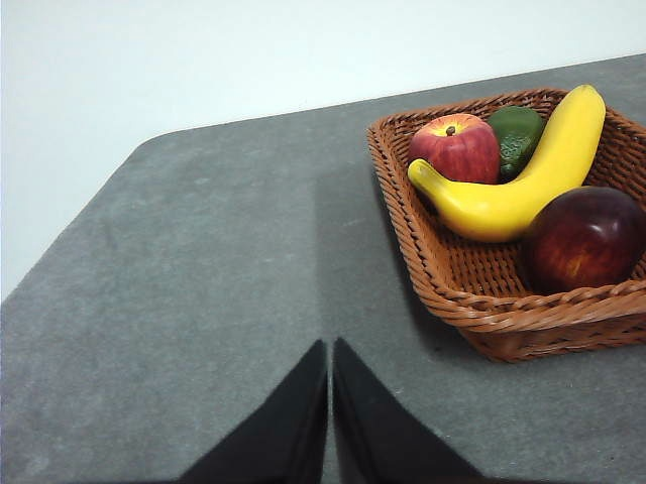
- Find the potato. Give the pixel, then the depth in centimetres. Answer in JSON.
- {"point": null, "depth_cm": null}
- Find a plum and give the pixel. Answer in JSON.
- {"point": [585, 238]}
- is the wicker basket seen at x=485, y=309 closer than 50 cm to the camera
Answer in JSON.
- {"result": true}
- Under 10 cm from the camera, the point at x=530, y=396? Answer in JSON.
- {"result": false}
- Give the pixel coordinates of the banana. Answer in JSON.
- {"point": [526, 176]}
